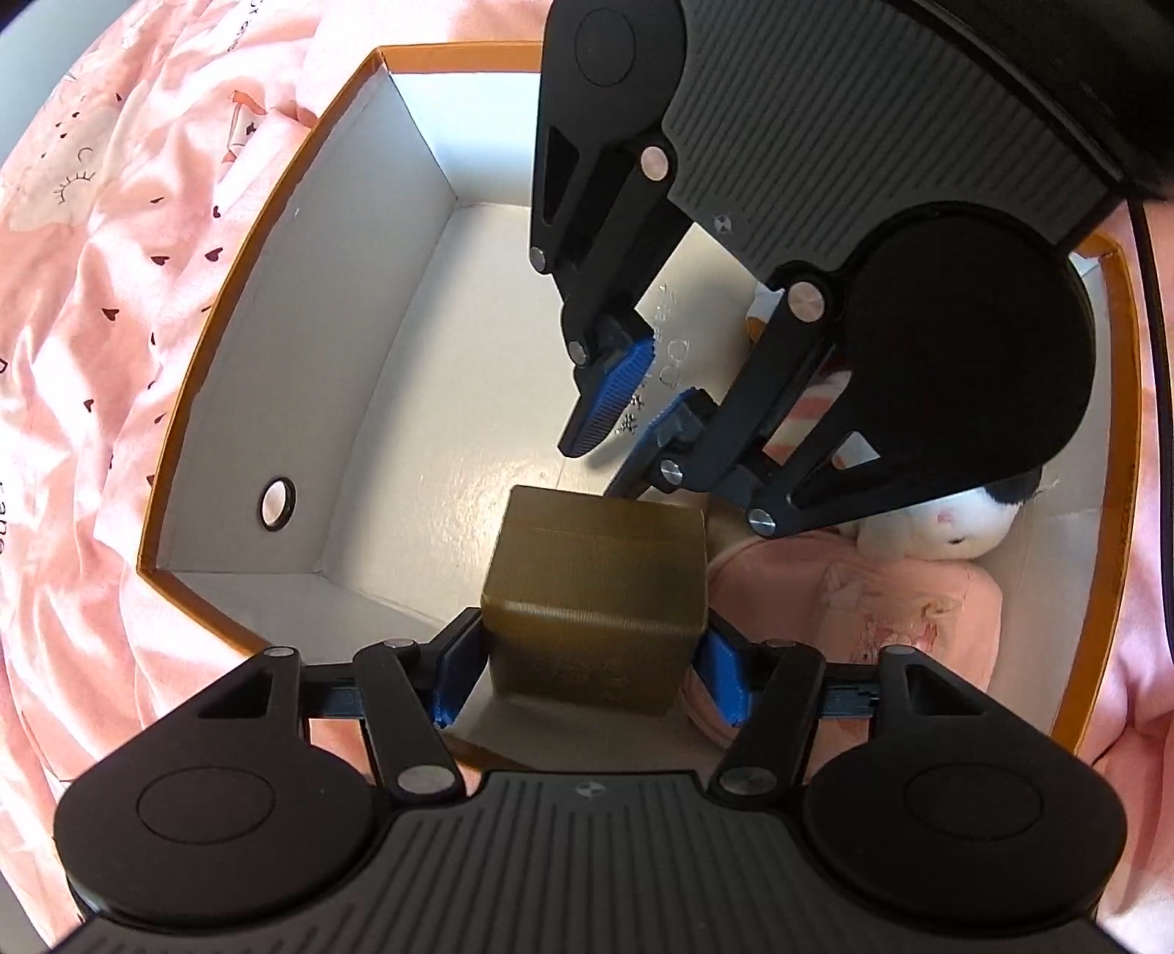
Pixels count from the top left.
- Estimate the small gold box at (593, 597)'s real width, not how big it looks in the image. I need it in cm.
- I'd put it at 5.2cm.
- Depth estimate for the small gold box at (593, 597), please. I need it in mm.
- 128mm from the camera.
